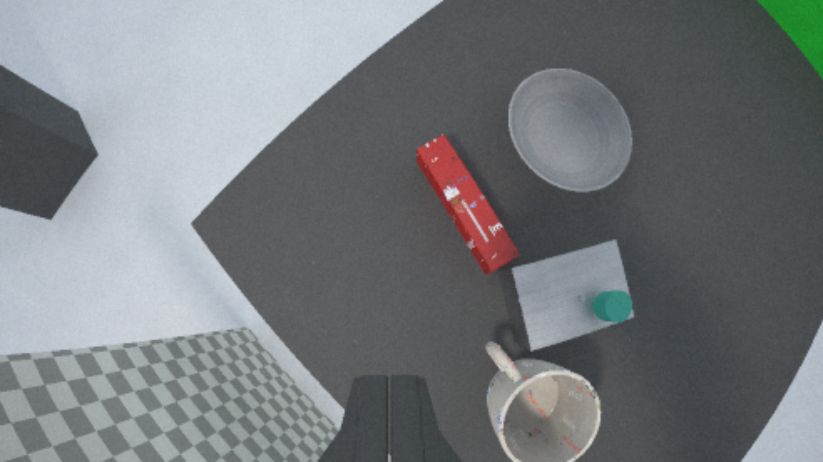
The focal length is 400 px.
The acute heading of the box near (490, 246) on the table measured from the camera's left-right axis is 60 degrees.
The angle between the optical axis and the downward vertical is 9 degrees.
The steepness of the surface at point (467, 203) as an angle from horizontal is 0 degrees.
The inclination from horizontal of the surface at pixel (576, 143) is 0 degrees.
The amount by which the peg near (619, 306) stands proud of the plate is 1.0 inches.
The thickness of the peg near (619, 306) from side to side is 1.1 inches.
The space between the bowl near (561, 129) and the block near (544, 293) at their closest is 2.2 inches.
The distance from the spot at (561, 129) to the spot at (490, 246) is 6.9 inches.
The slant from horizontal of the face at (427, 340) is 0 degrees.
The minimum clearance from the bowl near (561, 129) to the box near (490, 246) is 2.3 inches.
